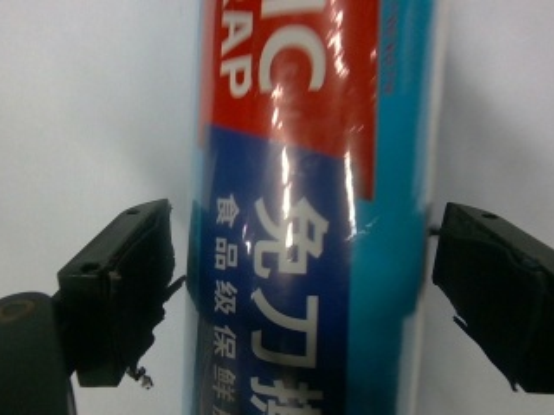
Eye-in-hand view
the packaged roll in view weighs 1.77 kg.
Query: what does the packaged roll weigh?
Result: 1.77 kg
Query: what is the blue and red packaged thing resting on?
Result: it's on a plain whitish surface.
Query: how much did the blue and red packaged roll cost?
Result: can't tell from the photo
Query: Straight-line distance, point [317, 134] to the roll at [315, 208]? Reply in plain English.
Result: Around 0.5in.
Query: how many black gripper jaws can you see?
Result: there are two black gripper jaws.
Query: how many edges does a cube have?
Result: twelve edges
